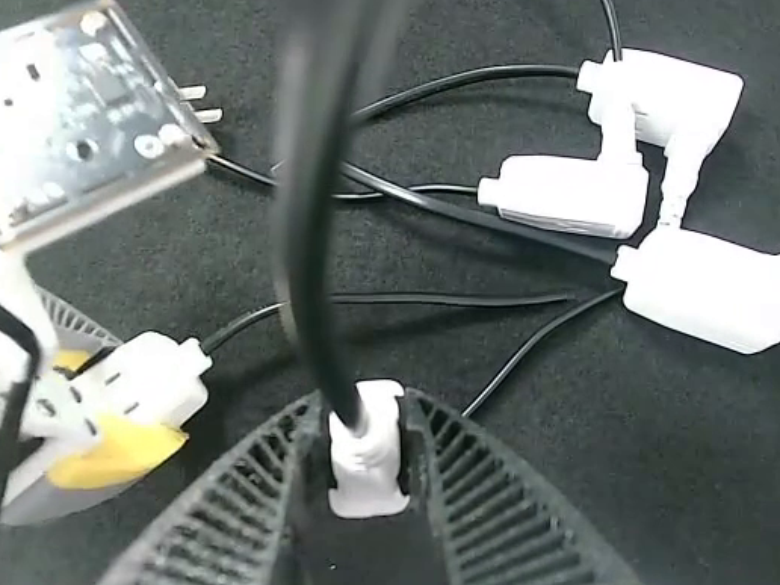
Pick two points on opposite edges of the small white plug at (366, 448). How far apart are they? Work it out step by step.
True size ≈ 1.3 cm
Edge pixels: (329, 450), (400, 447)
Size in the image = sqrt((400 - 329)^2 + (450 - 447)^2) = 71 px
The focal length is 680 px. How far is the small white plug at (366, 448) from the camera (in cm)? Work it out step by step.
Depth = focal length * true size / size in the image = 680 * 1.3 / 71 = 12.5 cm
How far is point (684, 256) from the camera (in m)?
0.224
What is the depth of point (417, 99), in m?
0.276
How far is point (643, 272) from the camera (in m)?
0.229
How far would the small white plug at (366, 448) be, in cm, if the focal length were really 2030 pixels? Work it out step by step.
Depth = focal length * true size / size in the image = 2030 * 1.3 / 71 = 37.2 cm
